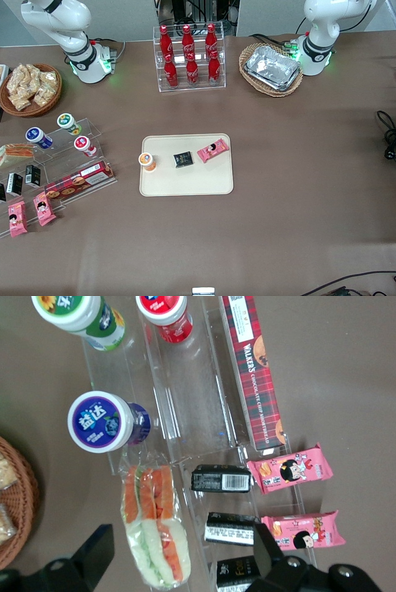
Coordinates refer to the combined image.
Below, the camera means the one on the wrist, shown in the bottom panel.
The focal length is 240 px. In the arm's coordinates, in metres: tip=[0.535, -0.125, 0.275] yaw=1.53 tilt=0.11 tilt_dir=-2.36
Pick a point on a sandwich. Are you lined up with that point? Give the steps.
Sandwich: at (155, 530)
Where the gripper would land: (202, 481)
Offset right in the picture: about -0.032 m
Offset up in the picture: about -0.019 m
Picture right, in the arm's axes = (cos(yaw), sin(yaw)) = (cos(1.53), sin(1.53)) = (0.041, 0.999)
Picture up, in the arm's axes = (-sin(yaw), cos(yaw)) = (-0.999, 0.041)
Move = offset right * picture right + offset up * picture up = -0.032 * (0.041, 0.999) + (-0.019) * (-0.999, 0.041) = (0.018, -0.033) m
New position = tip + move = (0.535, -0.125) + (0.018, -0.033) = (0.553, -0.158) m
Length of the move = sqrt(0.018^2 + (-0.033)^2) = 0.038 m
Lined up (within 0.02 m)? 0.038 >= 0.02, so no
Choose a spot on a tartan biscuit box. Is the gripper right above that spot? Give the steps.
Tartan biscuit box: at (253, 376)
Where the gripper would land: (202, 481)
Offset right in the picture: about 0.067 m
Offset up in the picture: about 0.132 m
Picture right, in the arm's axes = (cos(yaw), sin(yaw)) = (cos(1.53), sin(1.53)) = (0.041, 0.999)
Picture up, in the arm's axes = (-sin(yaw), cos(yaw)) = (-0.999, 0.041)
Move = offset right * picture right + offset up * picture up = 0.067 * (0.041, 0.999) + 0.132 * (-0.999, 0.041) = (-0.129, 0.072) m
New position = tip + move = (0.535, -0.125) + (-0.129, 0.072) = (0.406, -0.053) m
Length of the move = sqrt((-0.129)^2 + 0.072^2) = 0.148 m
Lined up (within 0.02 m)? 0.148 >= 0.02, so no
